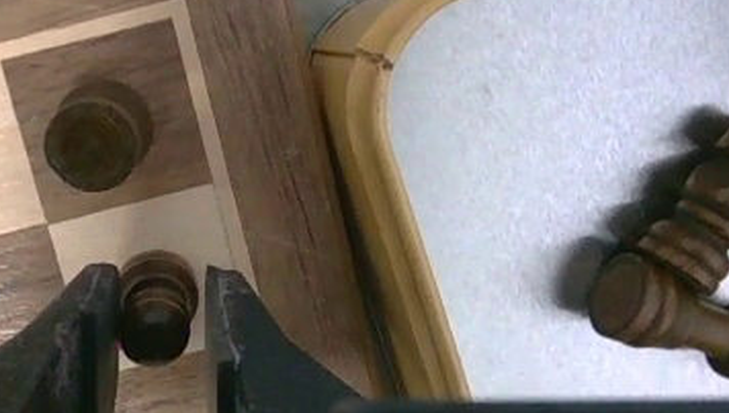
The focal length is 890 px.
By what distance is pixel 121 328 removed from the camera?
0.14 metres

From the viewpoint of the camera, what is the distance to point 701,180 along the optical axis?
193 millimetres

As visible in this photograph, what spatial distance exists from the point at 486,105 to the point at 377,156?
6.2 centimetres

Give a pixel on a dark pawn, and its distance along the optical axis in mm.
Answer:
[160,289], 147 mm

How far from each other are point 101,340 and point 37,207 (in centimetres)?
3.6

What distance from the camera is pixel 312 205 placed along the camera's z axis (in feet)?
0.53

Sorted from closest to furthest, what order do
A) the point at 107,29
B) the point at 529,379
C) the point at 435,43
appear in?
1. the point at 107,29
2. the point at 435,43
3. the point at 529,379

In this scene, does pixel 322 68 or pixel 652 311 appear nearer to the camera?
pixel 322 68

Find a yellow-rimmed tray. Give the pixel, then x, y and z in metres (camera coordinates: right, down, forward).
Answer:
[523,101], at (0.032, -0.022, 0.193)

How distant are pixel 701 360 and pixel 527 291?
0.04 m

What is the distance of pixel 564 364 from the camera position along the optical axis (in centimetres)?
20.7

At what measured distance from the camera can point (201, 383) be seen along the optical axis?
0.16 meters

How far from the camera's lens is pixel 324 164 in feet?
0.53

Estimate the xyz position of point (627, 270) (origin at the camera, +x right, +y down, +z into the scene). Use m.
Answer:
(0.052, 0.013, 0.192)

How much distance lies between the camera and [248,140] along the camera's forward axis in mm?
158

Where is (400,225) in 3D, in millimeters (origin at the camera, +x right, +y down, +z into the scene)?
(5, 3, 136)

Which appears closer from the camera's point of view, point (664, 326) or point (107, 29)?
point (107, 29)

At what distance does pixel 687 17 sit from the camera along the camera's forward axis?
0.20 m
